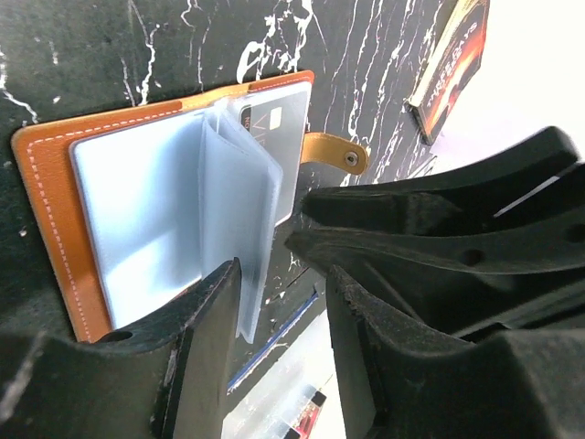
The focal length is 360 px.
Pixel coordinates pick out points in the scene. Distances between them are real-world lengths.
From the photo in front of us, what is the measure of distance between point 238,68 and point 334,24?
0.084m

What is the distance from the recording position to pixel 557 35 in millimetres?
523

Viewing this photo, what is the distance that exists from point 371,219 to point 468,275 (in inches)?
2.21

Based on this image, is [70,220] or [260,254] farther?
[260,254]

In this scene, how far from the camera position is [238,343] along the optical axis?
1.009ft

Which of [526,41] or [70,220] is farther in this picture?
[526,41]

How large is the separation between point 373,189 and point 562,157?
79 mm

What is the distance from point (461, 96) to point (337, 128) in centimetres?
47.1

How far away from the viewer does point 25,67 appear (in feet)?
0.314

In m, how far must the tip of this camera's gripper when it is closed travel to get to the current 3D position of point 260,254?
0.010

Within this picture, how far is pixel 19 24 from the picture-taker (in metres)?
0.091

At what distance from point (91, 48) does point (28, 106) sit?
0.025 m

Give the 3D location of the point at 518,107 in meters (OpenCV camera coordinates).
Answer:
(0.386, -0.190, 0.587)

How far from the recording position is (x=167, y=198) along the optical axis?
0.151 m

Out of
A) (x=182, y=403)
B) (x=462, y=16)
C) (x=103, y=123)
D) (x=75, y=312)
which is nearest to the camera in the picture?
(x=182, y=403)

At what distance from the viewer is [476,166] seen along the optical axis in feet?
0.552

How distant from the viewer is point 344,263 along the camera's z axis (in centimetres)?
16.5

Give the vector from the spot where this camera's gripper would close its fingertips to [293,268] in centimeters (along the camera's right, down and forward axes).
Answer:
(0.9, 2.4, 18.7)

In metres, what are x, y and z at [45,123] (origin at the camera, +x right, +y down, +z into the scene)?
(-0.072, -0.029, 0.105)

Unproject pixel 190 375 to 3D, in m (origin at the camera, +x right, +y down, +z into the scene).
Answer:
(-0.020, 0.032, 0.075)

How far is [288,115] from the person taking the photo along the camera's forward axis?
19.5 cm

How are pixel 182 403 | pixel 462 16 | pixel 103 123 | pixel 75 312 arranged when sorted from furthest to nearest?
pixel 462 16, pixel 75 312, pixel 103 123, pixel 182 403

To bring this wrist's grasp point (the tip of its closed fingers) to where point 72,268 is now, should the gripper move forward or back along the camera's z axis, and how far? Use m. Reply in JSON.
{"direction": "back", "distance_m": 0.019}

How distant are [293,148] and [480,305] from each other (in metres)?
0.128

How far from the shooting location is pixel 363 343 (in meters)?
0.075

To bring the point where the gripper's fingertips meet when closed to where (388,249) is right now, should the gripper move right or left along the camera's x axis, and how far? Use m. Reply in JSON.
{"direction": "right", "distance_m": 0.045}

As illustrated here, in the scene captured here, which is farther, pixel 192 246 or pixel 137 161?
pixel 192 246
